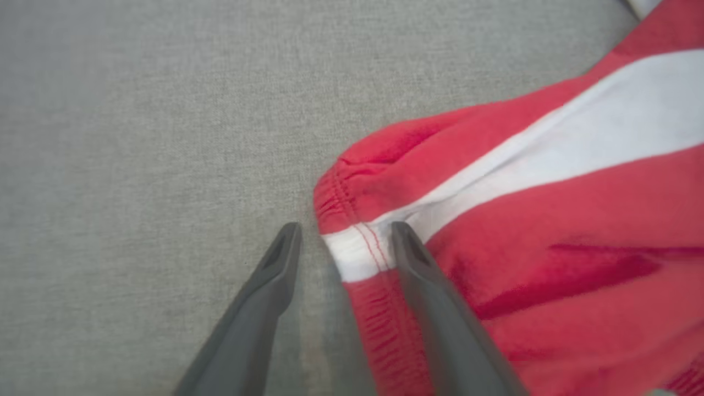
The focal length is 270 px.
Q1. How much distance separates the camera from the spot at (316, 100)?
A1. 12.2 centimeters

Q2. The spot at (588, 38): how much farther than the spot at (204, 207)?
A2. 3.9 centimeters

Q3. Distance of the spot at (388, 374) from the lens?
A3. 9.3 centimeters

